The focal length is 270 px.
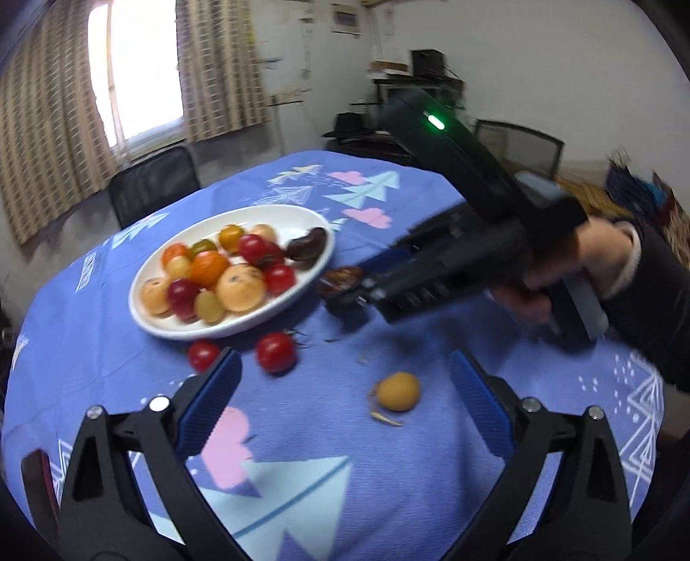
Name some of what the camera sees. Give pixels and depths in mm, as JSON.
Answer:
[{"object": "small yellow fruit", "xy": [398, 391], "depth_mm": 150}]

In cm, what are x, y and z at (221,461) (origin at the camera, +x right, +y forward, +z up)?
(-8.3, 13.1, -12.6)

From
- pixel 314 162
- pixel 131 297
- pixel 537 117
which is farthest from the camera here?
pixel 537 117

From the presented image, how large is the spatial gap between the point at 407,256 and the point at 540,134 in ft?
3.739

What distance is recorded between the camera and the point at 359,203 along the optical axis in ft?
1.413

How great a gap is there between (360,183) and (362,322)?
0.351 meters

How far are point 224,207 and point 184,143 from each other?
0.974 meters

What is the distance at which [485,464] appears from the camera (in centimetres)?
11.2

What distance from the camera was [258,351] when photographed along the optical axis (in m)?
0.185

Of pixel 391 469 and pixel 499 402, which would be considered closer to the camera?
pixel 499 402

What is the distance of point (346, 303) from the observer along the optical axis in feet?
0.601

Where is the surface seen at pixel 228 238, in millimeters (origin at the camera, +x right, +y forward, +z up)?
(-144, 305, 44)

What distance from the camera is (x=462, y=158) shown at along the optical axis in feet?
0.334

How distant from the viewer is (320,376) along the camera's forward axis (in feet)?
0.616

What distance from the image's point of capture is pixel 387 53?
1.439 meters

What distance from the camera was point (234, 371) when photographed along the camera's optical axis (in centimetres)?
9.9

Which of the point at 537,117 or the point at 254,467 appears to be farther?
the point at 537,117

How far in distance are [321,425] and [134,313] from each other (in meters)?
0.213
